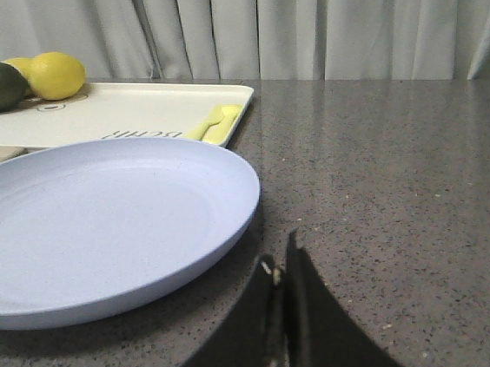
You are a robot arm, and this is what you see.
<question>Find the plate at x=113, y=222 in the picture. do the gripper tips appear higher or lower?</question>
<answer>lower</answer>
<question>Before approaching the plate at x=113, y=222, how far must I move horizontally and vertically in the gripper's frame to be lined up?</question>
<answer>left: 12.3cm, down: 7.7cm</answer>
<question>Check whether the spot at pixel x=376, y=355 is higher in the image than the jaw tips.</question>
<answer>no</answer>
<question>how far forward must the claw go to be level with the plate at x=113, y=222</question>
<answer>18.3cm</answer>
